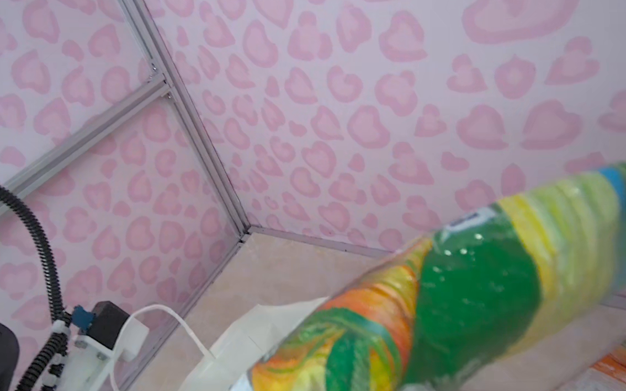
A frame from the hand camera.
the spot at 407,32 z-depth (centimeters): 52.3
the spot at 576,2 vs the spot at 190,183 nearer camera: spot at 576,2
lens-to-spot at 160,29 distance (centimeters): 72.0
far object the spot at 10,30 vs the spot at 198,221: spot at 198,221
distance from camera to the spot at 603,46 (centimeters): 44.3
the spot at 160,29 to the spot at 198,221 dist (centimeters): 40.3
